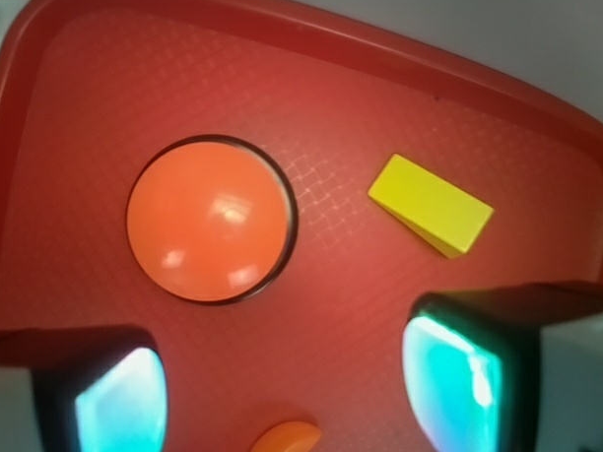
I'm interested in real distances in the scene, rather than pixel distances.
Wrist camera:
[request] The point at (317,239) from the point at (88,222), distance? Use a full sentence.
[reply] The distance of the point at (317,239) from the point at (88,222) is about 125 mm.
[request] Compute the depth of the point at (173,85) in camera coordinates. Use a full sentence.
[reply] The z-distance from the camera to the point at (173,85) is 171 mm.
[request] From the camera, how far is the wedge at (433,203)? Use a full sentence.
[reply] The range from the camera to the wedge at (433,203) is 181 mm.
